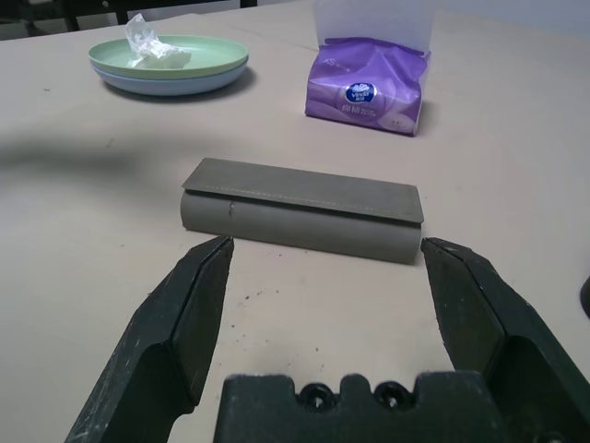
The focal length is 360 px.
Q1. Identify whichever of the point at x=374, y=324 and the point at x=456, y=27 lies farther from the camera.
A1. The farther one is the point at x=456, y=27.

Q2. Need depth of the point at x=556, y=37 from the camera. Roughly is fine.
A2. Its depth is about 80 cm.

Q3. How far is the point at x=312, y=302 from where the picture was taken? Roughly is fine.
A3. About 20 cm.

